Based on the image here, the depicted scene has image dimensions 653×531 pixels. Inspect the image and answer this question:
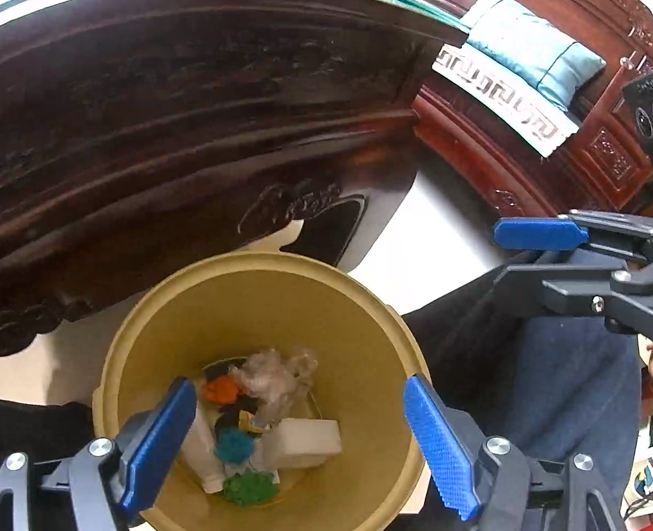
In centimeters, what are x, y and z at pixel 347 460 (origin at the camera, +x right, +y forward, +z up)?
(2.9, 35.1, -23.6)

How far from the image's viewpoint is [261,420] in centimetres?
43.2

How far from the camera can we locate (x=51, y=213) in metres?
0.161

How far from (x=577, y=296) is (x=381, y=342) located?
0.825 feet

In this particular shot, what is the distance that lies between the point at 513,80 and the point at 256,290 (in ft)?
2.469

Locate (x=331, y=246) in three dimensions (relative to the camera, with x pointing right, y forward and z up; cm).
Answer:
(0.9, 51.6, 3.0)

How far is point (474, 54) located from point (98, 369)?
105.1cm

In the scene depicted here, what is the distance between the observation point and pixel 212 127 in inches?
8.70

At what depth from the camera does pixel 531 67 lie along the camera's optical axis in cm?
73.7

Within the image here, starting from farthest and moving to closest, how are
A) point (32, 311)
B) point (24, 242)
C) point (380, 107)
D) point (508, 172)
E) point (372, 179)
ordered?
point (508, 172)
point (372, 179)
point (380, 107)
point (32, 311)
point (24, 242)

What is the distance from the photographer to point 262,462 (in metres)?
0.404

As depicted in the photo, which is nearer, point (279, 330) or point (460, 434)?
point (460, 434)

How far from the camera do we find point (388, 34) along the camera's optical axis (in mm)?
243

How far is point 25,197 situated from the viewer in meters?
0.142

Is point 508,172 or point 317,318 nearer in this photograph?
point 317,318

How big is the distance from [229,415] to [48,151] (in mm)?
422

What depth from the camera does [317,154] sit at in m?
0.310
